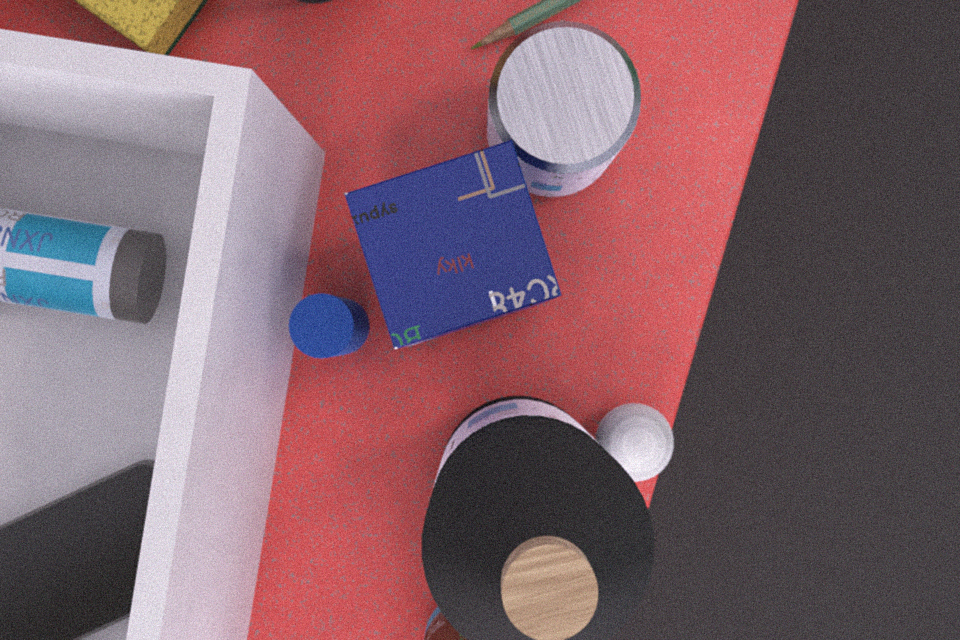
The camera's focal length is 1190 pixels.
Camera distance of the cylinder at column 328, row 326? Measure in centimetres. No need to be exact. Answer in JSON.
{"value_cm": 59}
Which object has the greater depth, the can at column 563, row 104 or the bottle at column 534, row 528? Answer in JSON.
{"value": "can"}
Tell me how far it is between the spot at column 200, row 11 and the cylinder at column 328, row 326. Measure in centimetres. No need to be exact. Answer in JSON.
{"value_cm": 22}
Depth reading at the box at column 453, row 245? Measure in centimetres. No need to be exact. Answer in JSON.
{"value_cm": 49}
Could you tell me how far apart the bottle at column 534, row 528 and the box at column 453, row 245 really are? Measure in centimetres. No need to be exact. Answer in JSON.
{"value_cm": 14}
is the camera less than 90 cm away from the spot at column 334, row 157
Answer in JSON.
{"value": true}
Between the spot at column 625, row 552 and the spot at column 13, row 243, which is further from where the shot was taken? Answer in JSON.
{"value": "spot at column 13, row 243"}
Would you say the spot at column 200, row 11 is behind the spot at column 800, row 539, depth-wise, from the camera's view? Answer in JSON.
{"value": false}
